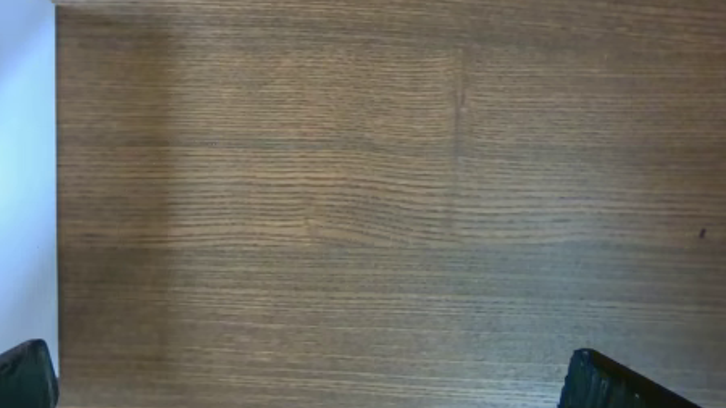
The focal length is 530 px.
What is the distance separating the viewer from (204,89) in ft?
0.84

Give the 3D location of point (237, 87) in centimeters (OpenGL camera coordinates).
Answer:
(-6.4, 5.9, -25.9)

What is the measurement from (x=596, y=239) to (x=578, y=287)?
27 mm

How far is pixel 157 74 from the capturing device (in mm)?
254

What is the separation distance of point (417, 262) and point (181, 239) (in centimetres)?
12.1

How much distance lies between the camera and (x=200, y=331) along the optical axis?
0.26 metres

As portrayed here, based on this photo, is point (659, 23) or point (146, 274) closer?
point (146, 274)

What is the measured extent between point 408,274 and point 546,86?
0.12 m

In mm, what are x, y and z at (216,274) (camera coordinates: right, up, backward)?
(-75, -36, -264)

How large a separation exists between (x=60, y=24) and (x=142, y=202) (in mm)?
99

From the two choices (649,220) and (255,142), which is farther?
(649,220)

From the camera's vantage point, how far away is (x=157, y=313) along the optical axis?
0.26 meters

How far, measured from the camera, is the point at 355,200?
27.0 centimetres

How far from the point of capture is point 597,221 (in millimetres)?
287

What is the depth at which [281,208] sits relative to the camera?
0.872 ft

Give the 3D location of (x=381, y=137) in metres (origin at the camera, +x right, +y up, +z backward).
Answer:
(0.009, 0.034, -0.270)

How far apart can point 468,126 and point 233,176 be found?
0.407ft

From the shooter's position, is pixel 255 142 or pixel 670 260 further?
pixel 670 260

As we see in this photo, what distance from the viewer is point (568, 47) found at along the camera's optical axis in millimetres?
279

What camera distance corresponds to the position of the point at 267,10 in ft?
0.85

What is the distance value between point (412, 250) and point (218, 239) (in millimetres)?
99
